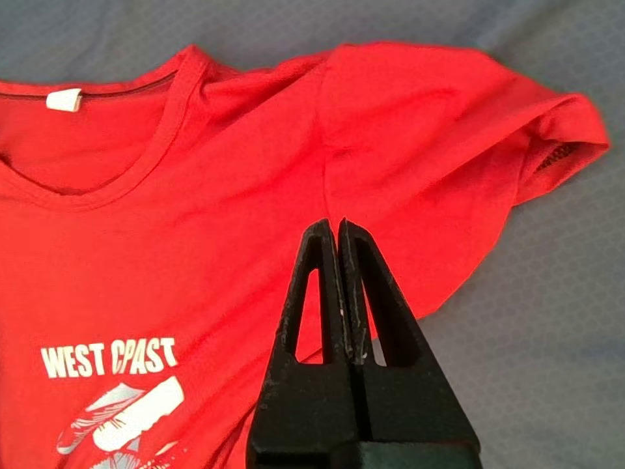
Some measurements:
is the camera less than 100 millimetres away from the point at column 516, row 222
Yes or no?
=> No
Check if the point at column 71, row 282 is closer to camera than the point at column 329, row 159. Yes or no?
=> No
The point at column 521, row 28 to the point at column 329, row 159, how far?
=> The distance is about 132 millimetres.
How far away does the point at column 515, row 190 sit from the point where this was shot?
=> 244 millimetres.
